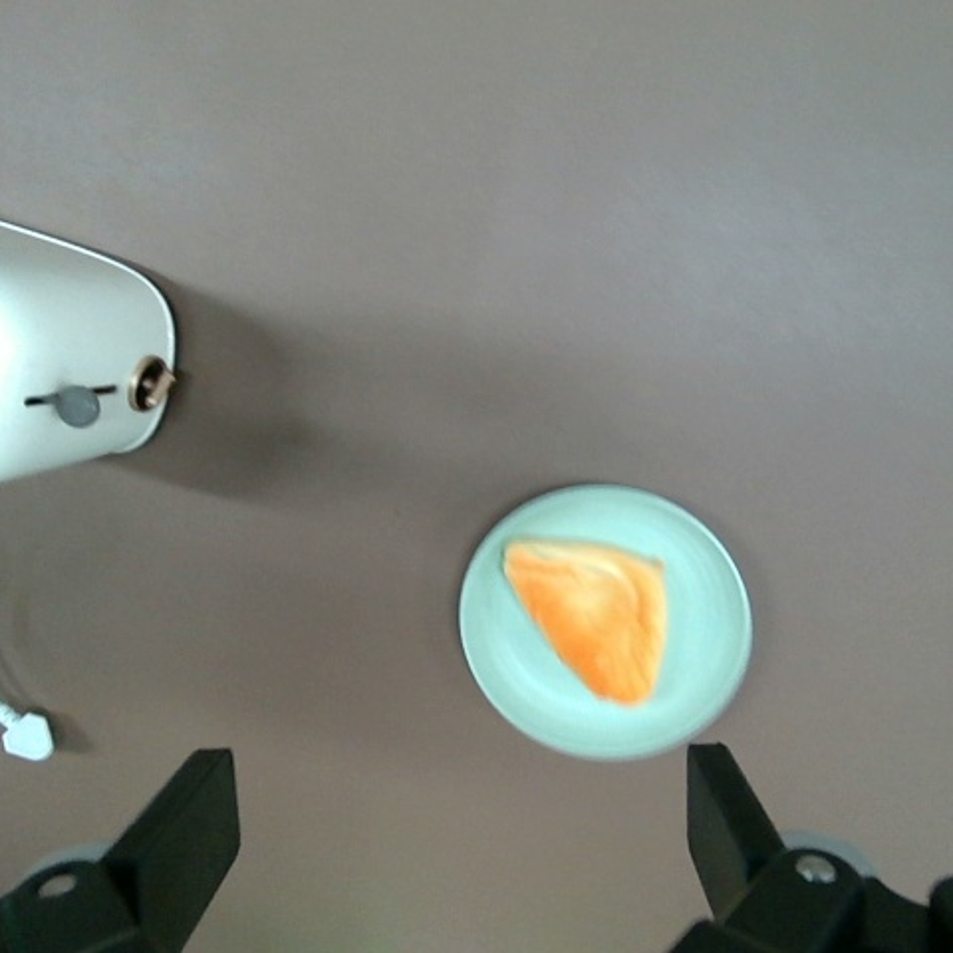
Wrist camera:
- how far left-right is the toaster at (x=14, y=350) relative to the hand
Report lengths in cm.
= 25.6 to the left
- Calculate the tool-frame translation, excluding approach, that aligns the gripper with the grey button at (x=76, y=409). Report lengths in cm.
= 24.0 to the left / 5.6 up
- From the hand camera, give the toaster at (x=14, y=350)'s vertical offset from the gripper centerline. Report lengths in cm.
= 8.8 up
